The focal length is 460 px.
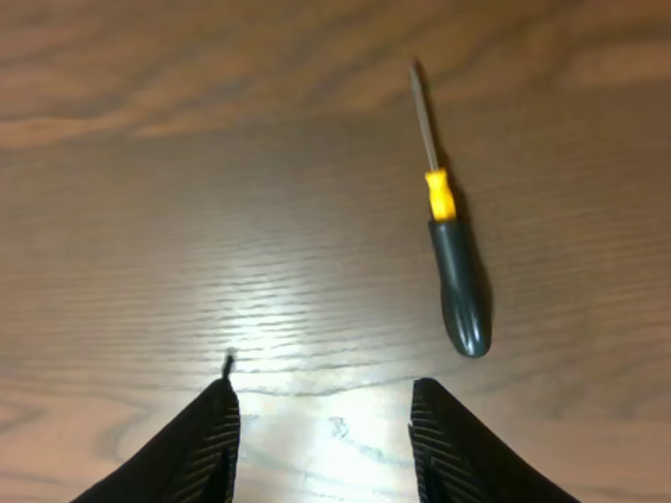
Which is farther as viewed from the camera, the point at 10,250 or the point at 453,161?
the point at 10,250

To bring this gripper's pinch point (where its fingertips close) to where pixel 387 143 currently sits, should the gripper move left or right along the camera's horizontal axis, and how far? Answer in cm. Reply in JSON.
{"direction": "right", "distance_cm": 2.9}

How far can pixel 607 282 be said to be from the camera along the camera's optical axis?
234 millimetres

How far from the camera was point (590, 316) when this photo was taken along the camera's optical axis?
0.789ft

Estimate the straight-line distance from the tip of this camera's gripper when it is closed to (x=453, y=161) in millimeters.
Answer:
168

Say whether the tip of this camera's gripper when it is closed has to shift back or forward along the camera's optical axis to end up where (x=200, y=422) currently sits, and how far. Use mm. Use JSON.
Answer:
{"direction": "back", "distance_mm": 21}

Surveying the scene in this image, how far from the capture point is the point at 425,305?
252 millimetres

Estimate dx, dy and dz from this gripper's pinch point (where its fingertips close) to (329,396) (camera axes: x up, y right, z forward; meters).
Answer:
(-0.054, -0.001, 0.184)

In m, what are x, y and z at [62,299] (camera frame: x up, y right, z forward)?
(-0.031, -0.178, 0.289)

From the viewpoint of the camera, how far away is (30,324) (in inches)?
11.77

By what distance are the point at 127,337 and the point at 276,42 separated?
202 mm

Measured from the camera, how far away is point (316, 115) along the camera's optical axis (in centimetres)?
23.2

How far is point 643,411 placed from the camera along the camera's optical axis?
0.251 metres

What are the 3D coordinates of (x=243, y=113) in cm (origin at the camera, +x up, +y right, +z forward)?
(7.3, -4.8, 23.8)

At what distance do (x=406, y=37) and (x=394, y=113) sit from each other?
3.6 centimetres

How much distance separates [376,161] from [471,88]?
2.23 inches

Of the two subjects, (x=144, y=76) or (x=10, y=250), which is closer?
(x=144, y=76)

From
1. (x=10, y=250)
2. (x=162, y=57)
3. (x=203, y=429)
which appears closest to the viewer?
(x=203, y=429)

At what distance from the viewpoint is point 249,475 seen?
30.7cm

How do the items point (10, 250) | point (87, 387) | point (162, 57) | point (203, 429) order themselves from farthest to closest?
point (87, 387) > point (10, 250) > point (162, 57) > point (203, 429)

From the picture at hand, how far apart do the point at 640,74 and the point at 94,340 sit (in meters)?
0.340

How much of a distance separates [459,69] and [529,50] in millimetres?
32

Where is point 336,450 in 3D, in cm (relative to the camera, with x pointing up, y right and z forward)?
(-12.7, 0.0, 28.9)

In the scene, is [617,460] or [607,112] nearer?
[607,112]

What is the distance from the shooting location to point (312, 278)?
0.847 ft

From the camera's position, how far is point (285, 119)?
23.5 cm

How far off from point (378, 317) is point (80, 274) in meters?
0.189
